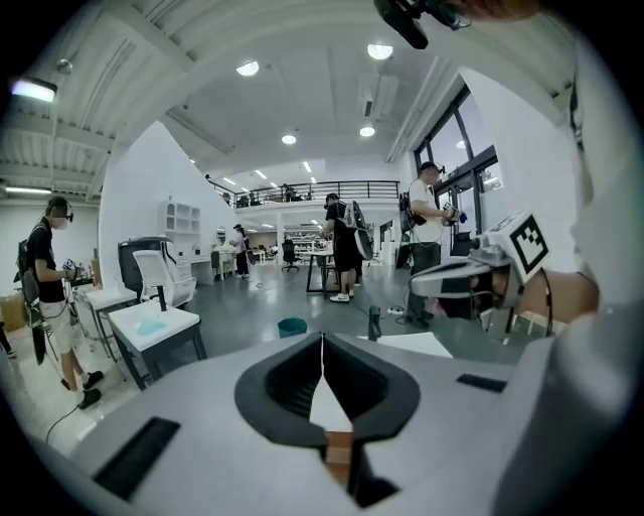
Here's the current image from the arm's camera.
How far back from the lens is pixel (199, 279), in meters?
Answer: 3.313 m from the camera.
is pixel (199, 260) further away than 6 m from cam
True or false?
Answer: False.
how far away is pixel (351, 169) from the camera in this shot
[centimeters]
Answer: 653.0 cm.
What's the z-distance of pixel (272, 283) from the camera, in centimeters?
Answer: About 362.4 cm from the camera.
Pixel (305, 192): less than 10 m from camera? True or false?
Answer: True.
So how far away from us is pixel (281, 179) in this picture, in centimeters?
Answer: That's 846.2 cm.
